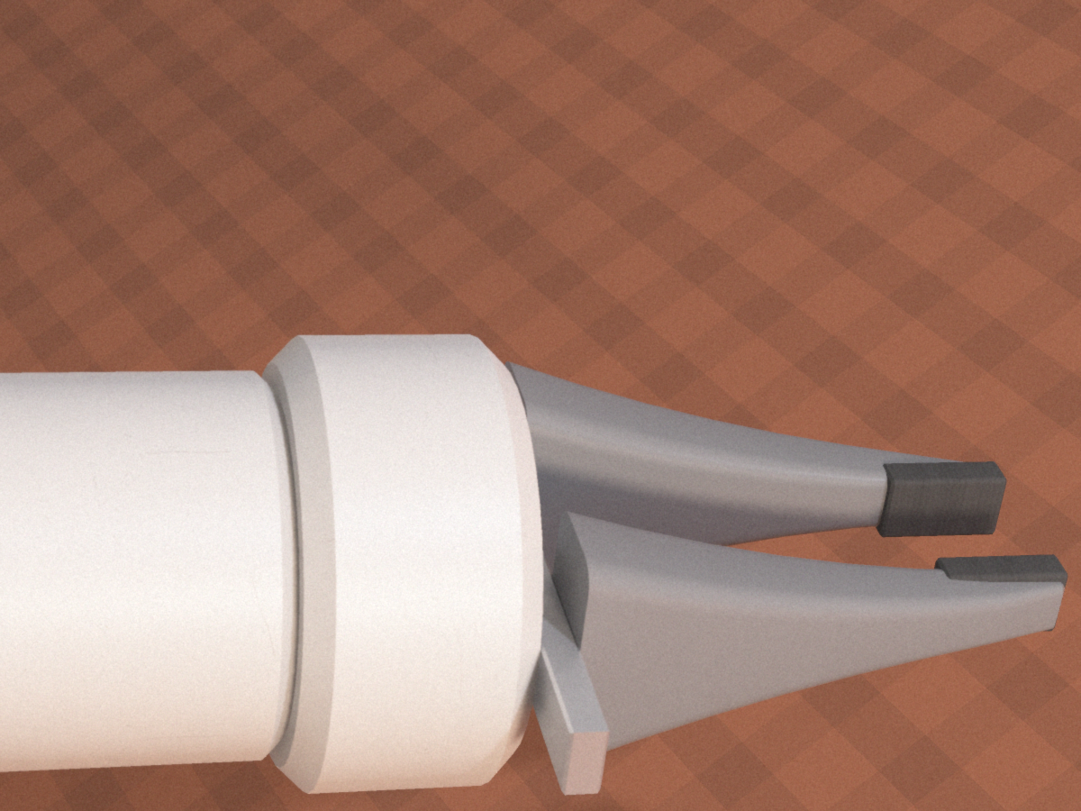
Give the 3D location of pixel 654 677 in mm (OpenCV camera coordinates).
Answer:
(18, 42, 411)

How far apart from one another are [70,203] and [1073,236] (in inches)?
13.03

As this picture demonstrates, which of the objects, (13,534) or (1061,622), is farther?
(1061,622)

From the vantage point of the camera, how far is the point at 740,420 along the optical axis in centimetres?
64.5

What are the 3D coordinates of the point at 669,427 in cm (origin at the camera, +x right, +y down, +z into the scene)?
(2.2, 0.4, 45.0)

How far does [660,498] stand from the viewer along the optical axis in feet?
1.472

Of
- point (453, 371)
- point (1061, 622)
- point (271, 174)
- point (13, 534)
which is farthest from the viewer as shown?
point (271, 174)

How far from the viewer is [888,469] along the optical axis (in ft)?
1.503

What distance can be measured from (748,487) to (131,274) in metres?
0.375

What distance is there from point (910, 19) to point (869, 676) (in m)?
0.231

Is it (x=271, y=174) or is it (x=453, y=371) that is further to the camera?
(x=271, y=174)

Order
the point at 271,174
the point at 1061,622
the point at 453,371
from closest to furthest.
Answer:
the point at 453,371 < the point at 1061,622 < the point at 271,174

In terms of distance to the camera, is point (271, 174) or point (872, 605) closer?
point (872, 605)

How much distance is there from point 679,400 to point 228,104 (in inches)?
9.40

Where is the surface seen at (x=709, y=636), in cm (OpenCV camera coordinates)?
(2.6, 3.6, 41.0)

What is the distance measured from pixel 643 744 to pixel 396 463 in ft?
0.671

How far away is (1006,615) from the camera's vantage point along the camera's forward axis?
0.432 meters

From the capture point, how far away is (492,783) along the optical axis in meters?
0.592

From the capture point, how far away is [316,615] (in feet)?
1.284

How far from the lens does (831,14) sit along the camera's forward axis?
74.7cm

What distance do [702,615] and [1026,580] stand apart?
61 mm

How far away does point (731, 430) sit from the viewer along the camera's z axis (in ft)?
1.499

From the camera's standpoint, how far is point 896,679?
0.570m
